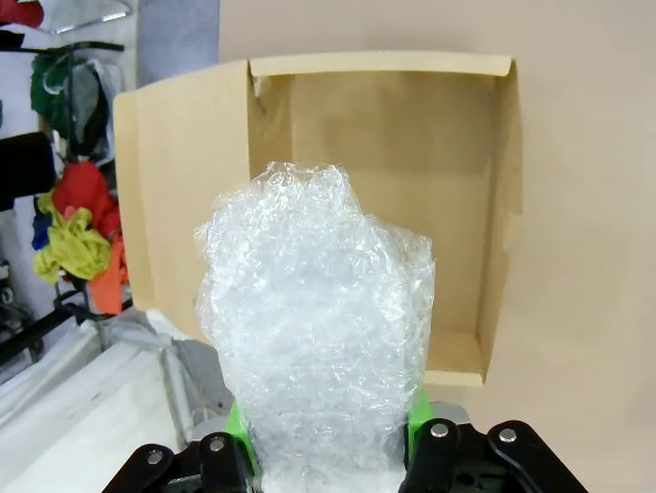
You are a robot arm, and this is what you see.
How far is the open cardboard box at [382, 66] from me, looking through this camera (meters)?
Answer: 0.257 m
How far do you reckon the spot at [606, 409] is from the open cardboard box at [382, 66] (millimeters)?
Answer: 411 mm
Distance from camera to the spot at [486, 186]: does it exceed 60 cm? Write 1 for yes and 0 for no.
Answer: 0
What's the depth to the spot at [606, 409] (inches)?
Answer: 14.5 in
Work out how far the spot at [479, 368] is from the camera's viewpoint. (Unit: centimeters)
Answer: 30.8 cm
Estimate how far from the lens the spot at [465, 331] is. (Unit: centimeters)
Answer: 38.3 cm
